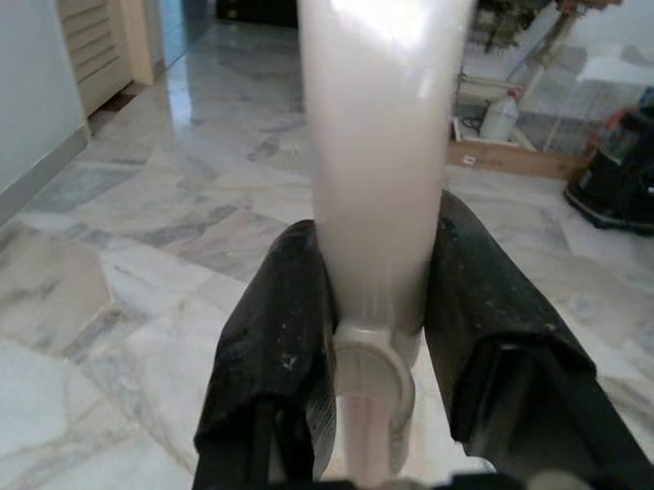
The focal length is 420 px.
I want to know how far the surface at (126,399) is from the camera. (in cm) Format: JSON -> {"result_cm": 84.7}
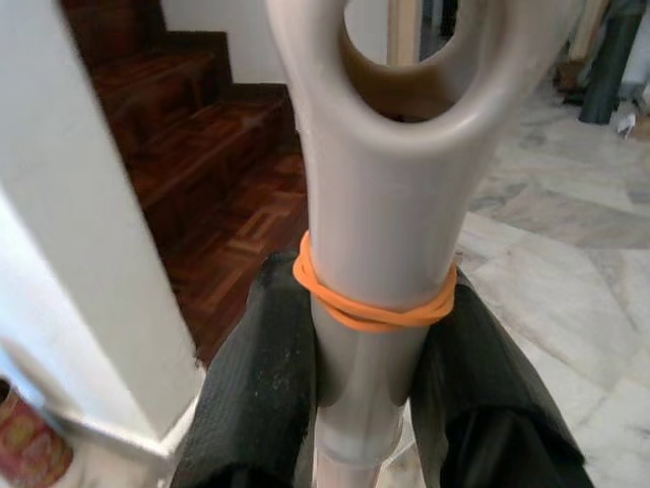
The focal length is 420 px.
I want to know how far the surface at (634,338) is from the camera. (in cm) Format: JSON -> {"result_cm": 100.4}
